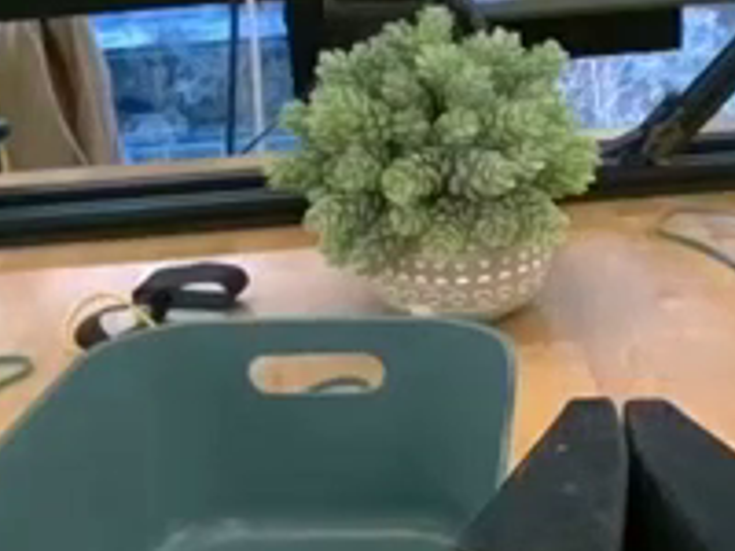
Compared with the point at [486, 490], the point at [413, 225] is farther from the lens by 5.4 inches.
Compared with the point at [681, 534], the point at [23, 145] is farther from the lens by 81.3 inches.
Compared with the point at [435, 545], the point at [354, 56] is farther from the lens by 4.9 inches.
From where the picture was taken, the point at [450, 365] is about 15.8 inches away.
